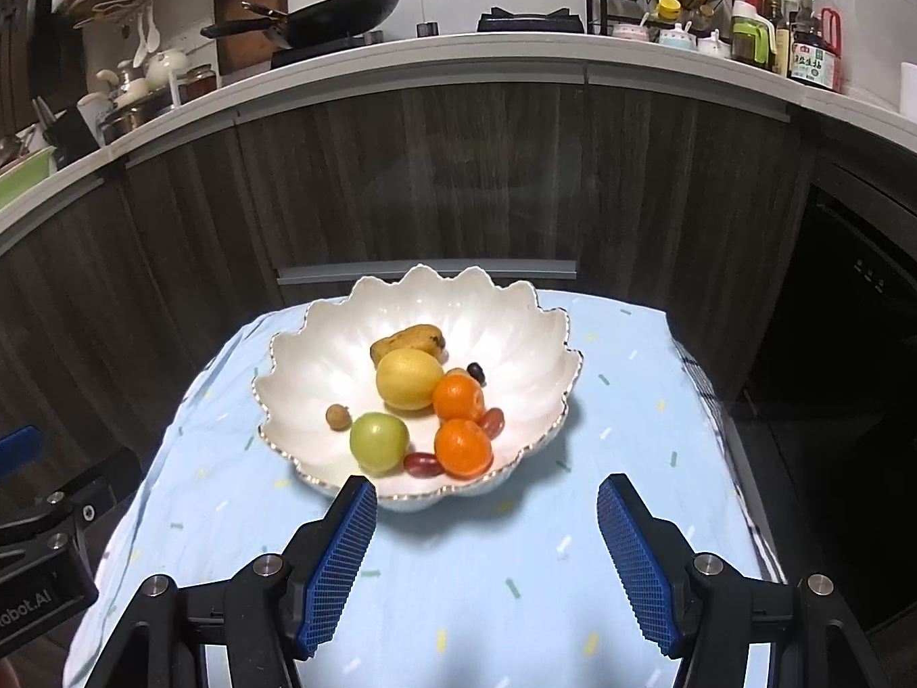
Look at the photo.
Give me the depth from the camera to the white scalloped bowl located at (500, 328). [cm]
42.2 cm.

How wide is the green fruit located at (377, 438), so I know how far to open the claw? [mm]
46 mm.

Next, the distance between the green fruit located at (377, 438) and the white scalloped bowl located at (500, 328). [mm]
180 mm.

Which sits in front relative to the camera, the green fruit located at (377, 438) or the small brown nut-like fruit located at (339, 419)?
The green fruit.

